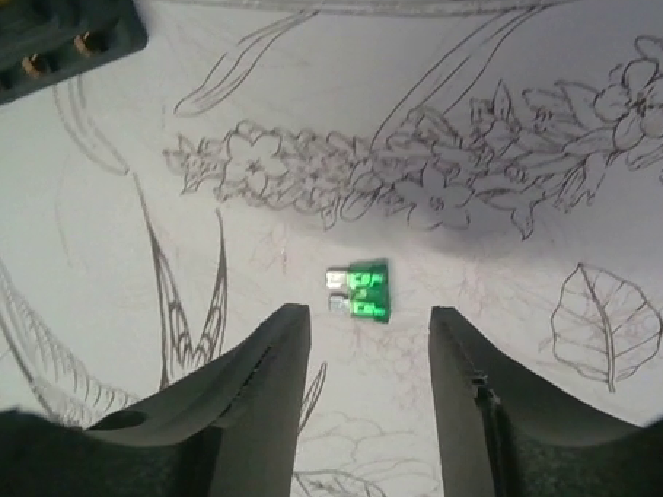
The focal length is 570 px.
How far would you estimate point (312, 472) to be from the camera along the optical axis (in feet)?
0.727

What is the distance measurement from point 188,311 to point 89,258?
35 mm

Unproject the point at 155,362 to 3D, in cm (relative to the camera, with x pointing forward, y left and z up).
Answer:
(20.6, 6.1, -4.0)

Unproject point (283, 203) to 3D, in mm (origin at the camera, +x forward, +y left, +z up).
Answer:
(167, 14, 13)

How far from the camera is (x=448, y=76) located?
0.466 feet

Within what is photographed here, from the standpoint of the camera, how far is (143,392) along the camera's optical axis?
21.4 cm

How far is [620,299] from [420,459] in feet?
0.309

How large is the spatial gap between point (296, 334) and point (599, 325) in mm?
101

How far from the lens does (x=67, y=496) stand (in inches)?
1.64

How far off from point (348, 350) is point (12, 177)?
0.116m

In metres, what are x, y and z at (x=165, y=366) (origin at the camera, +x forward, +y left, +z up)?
(0.206, 0.058, -0.042)

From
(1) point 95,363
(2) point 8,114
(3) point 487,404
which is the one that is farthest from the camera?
(1) point 95,363

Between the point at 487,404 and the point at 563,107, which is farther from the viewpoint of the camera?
the point at 563,107

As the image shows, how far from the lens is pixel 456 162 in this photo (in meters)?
0.152

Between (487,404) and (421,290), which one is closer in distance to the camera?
(487,404)

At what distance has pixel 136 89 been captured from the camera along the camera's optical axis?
0.518 ft

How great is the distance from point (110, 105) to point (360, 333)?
9.9 centimetres

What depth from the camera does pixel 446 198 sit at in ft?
0.519

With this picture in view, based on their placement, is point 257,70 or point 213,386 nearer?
point 213,386

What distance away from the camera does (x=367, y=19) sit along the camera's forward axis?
0.456 ft

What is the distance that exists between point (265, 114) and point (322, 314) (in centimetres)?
6.5

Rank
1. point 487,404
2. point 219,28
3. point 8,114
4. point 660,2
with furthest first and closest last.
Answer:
point 8,114 → point 219,28 → point 660,2 → point 487,404

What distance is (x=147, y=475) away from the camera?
0.048m
